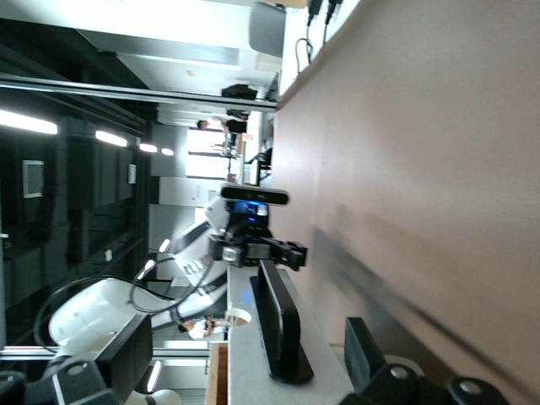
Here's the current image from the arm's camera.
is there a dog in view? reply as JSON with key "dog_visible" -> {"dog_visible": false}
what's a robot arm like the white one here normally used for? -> It's used to move and manipulate objects automatically.
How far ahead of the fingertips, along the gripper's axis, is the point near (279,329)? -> 5.3 cm
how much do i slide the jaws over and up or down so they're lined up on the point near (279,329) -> 1.6 cm to the right, 3.1 cm down
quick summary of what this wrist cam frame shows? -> A sideways view of an office or lab with a white robot arm carrying a camera and black gripper, a light table with a black object on it, a plain wall-like surface, and people in the background.
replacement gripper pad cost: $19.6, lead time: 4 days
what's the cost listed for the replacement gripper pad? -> The replacement gripper pad costs $19.6.
